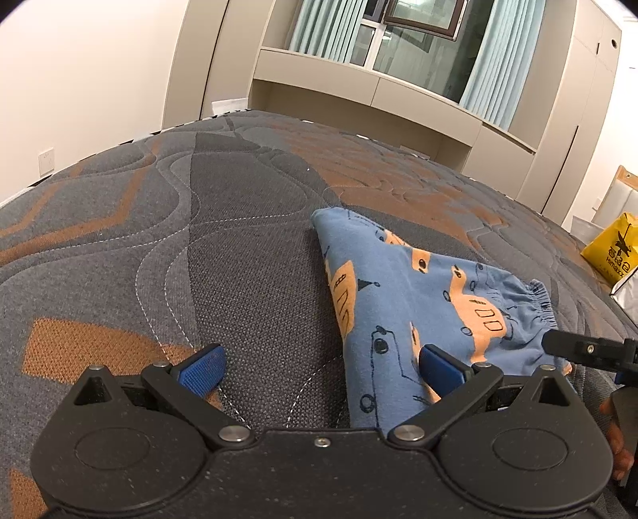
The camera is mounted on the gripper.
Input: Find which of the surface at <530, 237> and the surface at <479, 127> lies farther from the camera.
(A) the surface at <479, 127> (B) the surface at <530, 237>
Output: A
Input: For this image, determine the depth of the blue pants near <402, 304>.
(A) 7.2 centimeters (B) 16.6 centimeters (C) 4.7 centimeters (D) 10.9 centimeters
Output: B
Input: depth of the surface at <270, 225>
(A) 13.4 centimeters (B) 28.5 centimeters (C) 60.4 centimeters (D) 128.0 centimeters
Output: B
